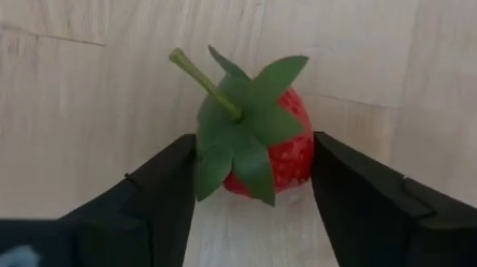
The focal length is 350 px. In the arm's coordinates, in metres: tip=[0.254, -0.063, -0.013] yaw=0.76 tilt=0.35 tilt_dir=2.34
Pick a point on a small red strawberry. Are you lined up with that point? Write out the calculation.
Small red strawberry: at (254, 149)
Where the gripper would land: (252, 146)
Error right in the image ≈ -0.002 m
Error up in the image ≈ 0.003 m
Image right, in the arm's axes = (cos(yaw), sin(yaw)) = (cos(0.76), sin(0.76)) = (0.725, 0.689)
Image up, in the arm's axes = (-sin(yaw), cos(yaw)) = (-0.689, 0.725)
Move = error right × image right + error up × image up = -0.002 × (0.725, 0.689) + 0.003 × (-0.689, 0.725) = (-0.004, 0.001) m
Target = tip + move = (0.254, -0.063) + (-0.004, 0.001) = (0.250, -0.062) m
Length of the move = √((-0.004)² + 0.001²) = 0.004 m
Lined up (within 0.02 m)? 0.004 < 0.02, so yes
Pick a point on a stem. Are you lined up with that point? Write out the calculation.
Stem: at (228, 105)
Where the gripper would land: (252, 146)
Error right in the image ≈ -0.009 m
Error up in the image ≈ 0.014 m
Image right, in the arm's axes = (cos(yaw), sin(yaw)) = (cos(0.76), sin(0.76)) = (0.725, 0.689)
Image up, in the arm's axes = (-sin(yaw), cos(yaw)) = (-0.689, 0.725)
Move = error right × image right + error up × image up = -0.009 × (0.725, 0.689) + 0.014 × (-0.689, 0.725) = (-0.016, 0.004) m
Target = tip + move = (0.254, -0.063) + (-0.016, 0.004) = (0.238, -0.059) m
Length of the move = √((-0.016)² + 0.004²) = 0.016 m
Lined up (within 0.02 m)? 0.016 < 0.02, so yes
